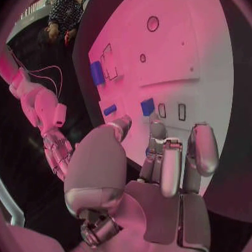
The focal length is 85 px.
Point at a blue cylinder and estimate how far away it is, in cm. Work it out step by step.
Location: (97, 73)
Edges: (94, 62), (99, 84)
Span in pixels = sqrt((99 - 94)**2 + (84 - 62)**2) = 23 px
Actual span ~ 6.2 cm
Depth = focal length * actual span / span in pixels = 85 * 6.2 / 23 = 22.9 cm
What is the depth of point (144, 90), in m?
0.16
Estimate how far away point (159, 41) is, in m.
0.10
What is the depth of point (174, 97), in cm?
12.7
